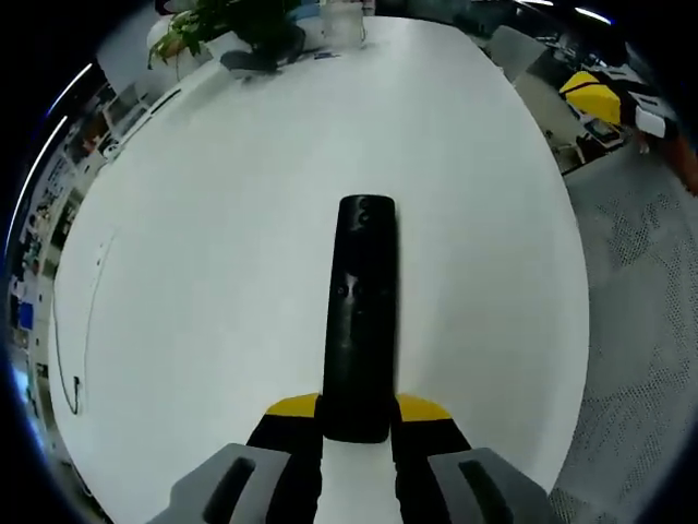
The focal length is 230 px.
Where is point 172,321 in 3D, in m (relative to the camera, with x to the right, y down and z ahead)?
(-0.157, 0.036, 0.144)

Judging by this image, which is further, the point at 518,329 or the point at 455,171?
the point at 455,171

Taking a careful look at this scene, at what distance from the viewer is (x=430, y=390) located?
0.409 feet

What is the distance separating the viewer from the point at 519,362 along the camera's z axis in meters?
0.124

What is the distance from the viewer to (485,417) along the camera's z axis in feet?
0.378

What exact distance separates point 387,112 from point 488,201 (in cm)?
14.4

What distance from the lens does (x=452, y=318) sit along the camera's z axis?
13.7cm

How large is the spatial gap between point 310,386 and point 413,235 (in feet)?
0.398

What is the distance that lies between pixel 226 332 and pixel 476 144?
0.279 m

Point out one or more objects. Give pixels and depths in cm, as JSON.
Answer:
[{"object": "white table", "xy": [218, 274], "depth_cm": 15.4}, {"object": "remote control", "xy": [358, 316], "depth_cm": 11.5}]

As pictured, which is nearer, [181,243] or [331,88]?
[181,243]

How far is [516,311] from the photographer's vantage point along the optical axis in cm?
13.5

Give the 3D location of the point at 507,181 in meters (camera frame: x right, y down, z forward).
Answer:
(0.138, -0.090, 0.170)

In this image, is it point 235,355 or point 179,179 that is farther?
point 179,179

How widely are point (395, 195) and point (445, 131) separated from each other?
0.111 metres

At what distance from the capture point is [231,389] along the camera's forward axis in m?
0.129

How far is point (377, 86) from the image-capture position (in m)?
0.226

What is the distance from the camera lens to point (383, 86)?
0.226m
